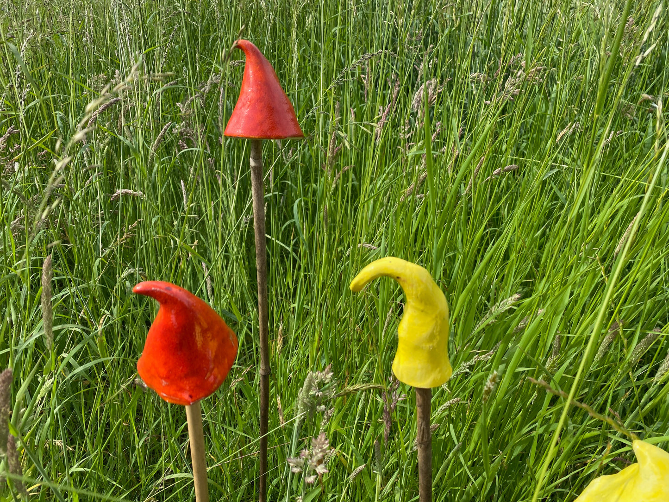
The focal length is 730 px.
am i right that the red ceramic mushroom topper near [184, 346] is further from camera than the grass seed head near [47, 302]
no
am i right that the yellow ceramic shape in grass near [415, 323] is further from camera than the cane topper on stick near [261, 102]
no
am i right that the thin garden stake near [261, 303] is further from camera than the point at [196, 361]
yes
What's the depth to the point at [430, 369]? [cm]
The camera is 55.6 cm from the point at [430, 369].
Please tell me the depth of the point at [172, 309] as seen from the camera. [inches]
Approximately 23.1 in.
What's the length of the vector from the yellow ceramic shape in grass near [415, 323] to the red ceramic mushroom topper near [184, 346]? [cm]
Estimated: 19.0 cm.
